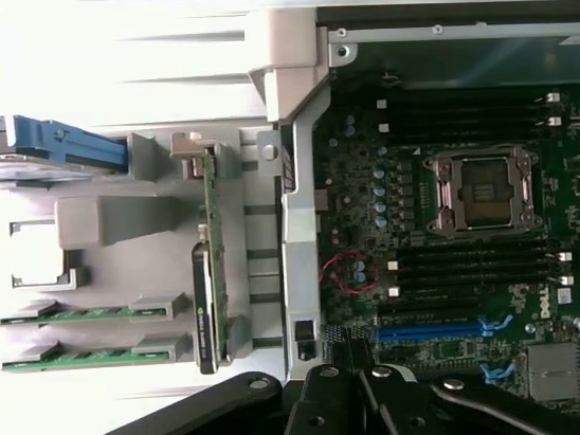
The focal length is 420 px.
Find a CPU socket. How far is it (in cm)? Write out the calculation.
Pixel: (485, 185)
Edge pixels: (436, 194), (531, 188)
Span in pixels = sqrt((531 - 436)^2 + (194 - 188)^2) = 95 px
Real span: about 8.4 cm
Depth = focal length * real span / span in pixels = 420 * 8.4 / 95 = 37.1 cm
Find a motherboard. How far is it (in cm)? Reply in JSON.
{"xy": [460, 199], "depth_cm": 36.0}
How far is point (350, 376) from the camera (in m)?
0.113
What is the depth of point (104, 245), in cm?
23.3
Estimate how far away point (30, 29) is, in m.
0.375
